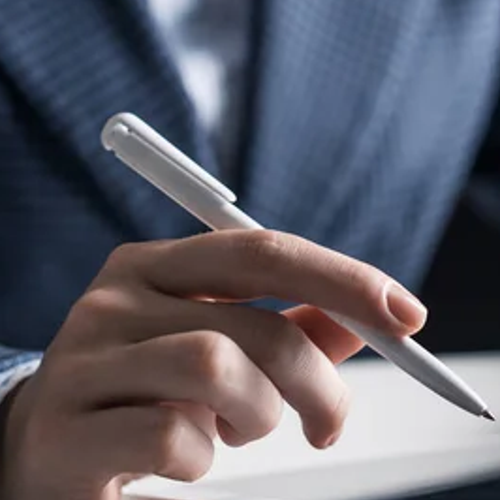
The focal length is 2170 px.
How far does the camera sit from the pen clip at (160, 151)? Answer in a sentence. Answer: It's about 59.9 cm away.
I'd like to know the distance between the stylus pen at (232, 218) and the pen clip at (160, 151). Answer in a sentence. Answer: My estimate is 2.7 cm.
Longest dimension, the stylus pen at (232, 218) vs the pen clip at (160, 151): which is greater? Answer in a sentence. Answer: The stylus pen is bigger.
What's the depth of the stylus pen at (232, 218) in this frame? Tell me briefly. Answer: Maybe 60.2 cm.
